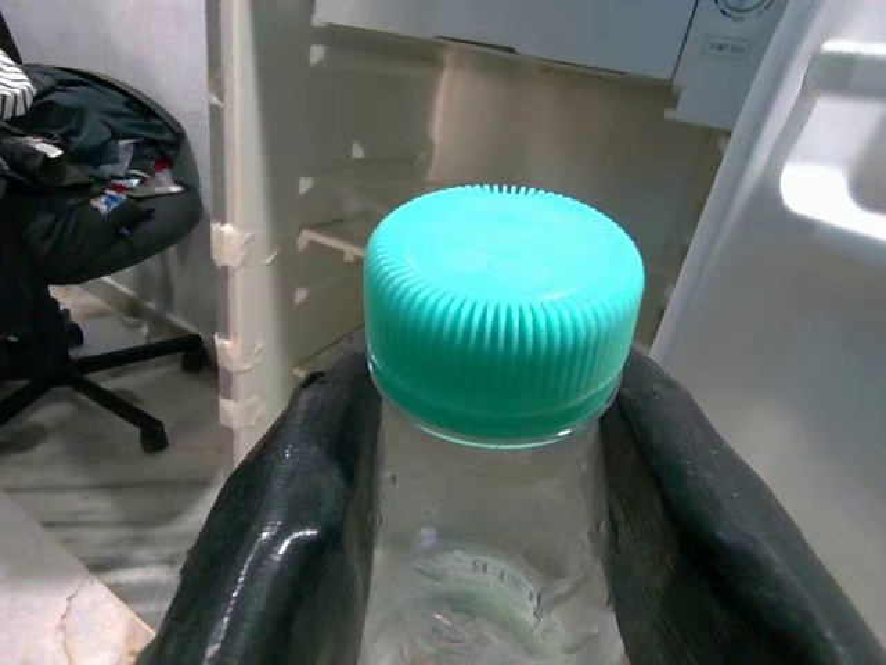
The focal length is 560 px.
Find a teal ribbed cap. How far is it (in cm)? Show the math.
Location: (505, 290)
Edges: (366, 312), (637, 312)
Apparent span = 637 - 366 = 271 px
Physical span ≈ 3.2 cm
Depth = focal length * physical span / apparent span = 560 * 3.2 / 271 = 6.6 cm
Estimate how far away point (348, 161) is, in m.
0.64
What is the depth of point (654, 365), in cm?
7.7
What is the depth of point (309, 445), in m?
0.06
